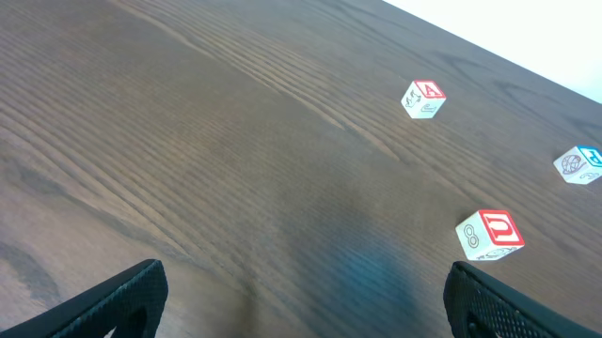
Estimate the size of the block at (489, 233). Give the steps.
Actual size ≈ 4.2 cm
Edge pixels: (463, 247), (513, 222)
Apparent size = √((513 − 463)² + (247 − 222)²) = 56 px
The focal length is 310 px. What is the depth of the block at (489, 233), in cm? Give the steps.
Distance = focal length × actual size / apparent size = 310 × 4.2 / 56 = 23.2 cm
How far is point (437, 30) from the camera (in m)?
0.504
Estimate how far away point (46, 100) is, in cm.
24.4
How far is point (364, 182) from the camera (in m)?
0.269
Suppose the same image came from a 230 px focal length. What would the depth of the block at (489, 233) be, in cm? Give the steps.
Distance = focal length × actual size / apparent size = 230 × 4.2 / 56 = 17.2 cm
